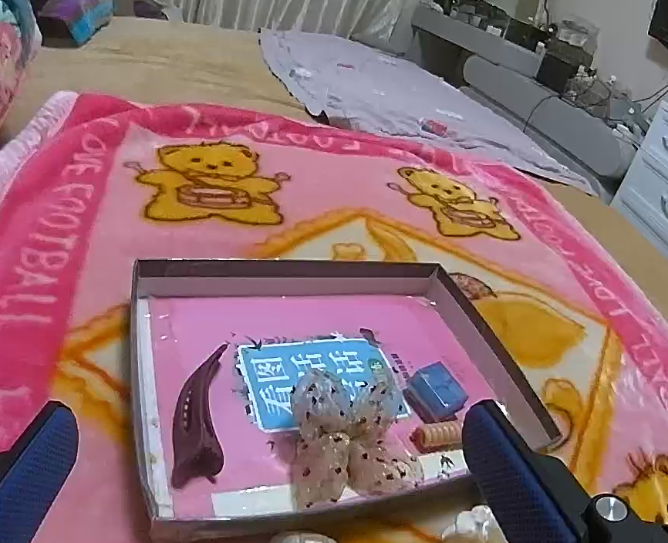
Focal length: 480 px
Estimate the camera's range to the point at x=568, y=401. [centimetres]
42.8

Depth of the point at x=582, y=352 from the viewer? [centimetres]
50.5

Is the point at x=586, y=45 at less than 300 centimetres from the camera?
yep

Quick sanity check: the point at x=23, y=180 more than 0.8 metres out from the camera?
nope

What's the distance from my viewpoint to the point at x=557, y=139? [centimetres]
187.9

